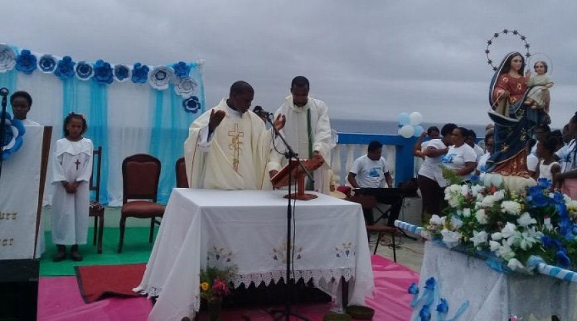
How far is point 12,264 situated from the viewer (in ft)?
11.2

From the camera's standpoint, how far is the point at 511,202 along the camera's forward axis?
11.4 ft

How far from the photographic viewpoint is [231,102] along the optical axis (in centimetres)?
565

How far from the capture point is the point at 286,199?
193 inches

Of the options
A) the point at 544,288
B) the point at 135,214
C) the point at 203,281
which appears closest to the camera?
the point at 544,288

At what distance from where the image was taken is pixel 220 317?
4844 millimetres

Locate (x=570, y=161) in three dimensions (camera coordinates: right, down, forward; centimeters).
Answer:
(286, 1, 588)

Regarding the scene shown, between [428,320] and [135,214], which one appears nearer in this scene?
[428,320]

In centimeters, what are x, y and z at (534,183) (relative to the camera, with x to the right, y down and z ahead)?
(179, 16, 421)

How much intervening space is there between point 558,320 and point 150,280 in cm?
325

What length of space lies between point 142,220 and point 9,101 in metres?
2.74

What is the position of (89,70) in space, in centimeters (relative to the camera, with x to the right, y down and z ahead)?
(-297, -134, 866)

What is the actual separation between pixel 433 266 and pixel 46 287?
12.3 ft

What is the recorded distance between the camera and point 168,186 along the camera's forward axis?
9.34m

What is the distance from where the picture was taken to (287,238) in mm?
4504

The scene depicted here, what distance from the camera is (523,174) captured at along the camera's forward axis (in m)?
4.80

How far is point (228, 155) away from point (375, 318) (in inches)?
79.7

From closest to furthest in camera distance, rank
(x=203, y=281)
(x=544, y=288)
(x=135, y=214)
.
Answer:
(x=544, y=288), (x=203, y=281), (x=135, y=214)

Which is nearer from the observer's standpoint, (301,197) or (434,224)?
(434,224)

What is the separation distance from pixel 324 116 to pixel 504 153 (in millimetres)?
2006

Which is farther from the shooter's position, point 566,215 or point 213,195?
point 213,195

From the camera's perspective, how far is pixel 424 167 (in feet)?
28.7

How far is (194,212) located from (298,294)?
4.93 feet
